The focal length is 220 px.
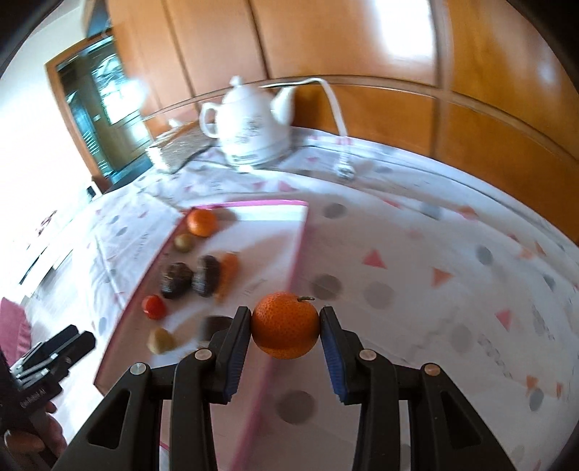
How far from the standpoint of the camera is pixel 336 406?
146 mm

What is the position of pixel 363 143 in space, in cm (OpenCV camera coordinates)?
(14.9, -20.7, 36.9)

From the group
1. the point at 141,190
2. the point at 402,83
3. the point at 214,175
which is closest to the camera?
the point at 402,83

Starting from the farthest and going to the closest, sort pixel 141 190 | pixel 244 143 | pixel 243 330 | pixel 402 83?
1. pixel 141 190
2. pixel 244 143
3. pixel 402 83
4. pixel 243 330

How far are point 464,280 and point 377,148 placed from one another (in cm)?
28.0

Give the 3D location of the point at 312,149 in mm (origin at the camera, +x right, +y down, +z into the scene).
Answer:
(58, -216, 431)

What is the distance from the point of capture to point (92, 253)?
37.4cm

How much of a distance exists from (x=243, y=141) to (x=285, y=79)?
0.196 meters

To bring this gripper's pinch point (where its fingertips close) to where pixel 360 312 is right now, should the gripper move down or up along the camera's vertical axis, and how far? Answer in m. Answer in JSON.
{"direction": "down", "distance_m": 0.020}

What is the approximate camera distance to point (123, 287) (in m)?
0.277

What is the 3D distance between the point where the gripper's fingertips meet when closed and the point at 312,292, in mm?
94

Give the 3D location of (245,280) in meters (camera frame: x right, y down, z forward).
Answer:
(-0.043, 0.031, 0.242)

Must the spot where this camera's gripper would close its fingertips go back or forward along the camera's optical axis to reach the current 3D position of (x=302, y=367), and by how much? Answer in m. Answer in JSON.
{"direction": "forward", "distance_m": 0.044}

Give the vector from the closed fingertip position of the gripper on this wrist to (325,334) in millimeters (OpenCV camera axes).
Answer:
(18, 2, -30)

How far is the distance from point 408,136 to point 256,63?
0.387m

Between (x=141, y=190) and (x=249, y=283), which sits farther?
(x=141, y=190)

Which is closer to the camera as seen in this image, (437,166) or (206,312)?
(206,312)

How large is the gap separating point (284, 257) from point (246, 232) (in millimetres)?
73

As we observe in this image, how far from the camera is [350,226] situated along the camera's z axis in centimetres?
26.8

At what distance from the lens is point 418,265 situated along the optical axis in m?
0.217

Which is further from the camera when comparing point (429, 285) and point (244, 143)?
point (244, 143)

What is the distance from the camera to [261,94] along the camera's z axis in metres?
0.344

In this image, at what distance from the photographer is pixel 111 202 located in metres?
0.541

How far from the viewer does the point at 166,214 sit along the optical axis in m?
0.389

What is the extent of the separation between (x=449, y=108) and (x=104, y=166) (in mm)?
4433

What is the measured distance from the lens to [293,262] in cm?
21.2

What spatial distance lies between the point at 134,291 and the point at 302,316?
22.8 cm
